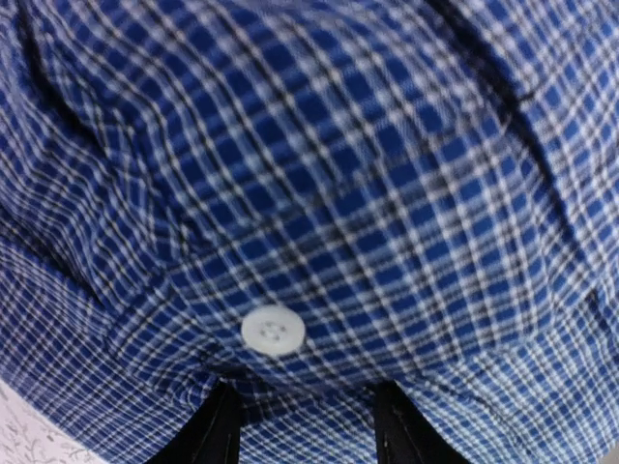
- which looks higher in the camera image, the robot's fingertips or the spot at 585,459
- The robot's fingertips
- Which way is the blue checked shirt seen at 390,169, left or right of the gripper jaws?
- Right
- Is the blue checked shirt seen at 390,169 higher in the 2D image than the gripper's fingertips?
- Yes
